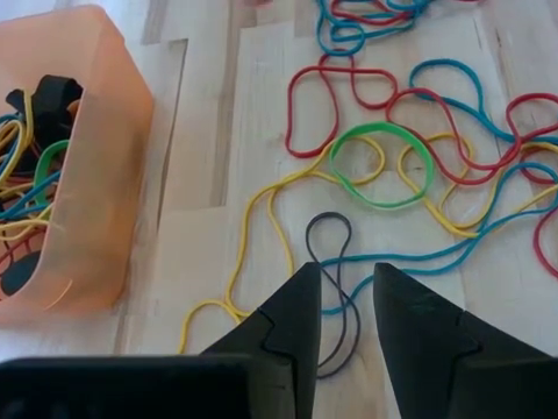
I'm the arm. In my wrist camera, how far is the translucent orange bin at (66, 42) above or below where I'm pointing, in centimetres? 7.7 up
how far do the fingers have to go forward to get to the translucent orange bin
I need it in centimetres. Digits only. 17.3
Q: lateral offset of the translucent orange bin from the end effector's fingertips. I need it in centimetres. 17.4 left
